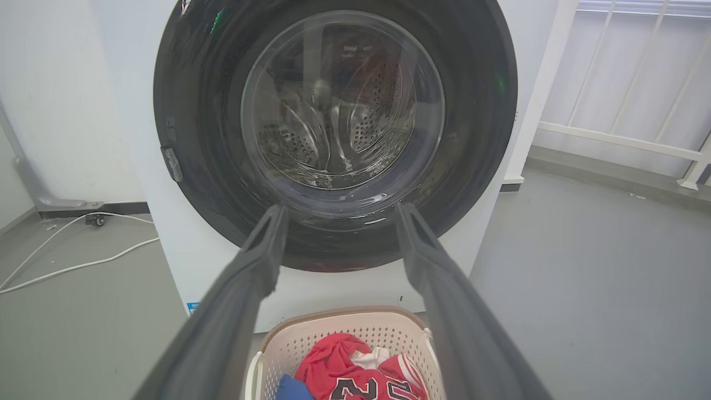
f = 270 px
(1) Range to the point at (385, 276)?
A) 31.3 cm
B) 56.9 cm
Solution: B
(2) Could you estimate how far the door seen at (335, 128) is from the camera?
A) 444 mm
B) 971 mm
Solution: A
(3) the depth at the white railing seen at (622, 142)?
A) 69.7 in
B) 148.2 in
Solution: A
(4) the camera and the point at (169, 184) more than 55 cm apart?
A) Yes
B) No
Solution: B
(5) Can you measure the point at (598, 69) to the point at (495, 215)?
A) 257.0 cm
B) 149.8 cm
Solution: B
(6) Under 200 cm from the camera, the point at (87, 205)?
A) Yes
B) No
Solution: A
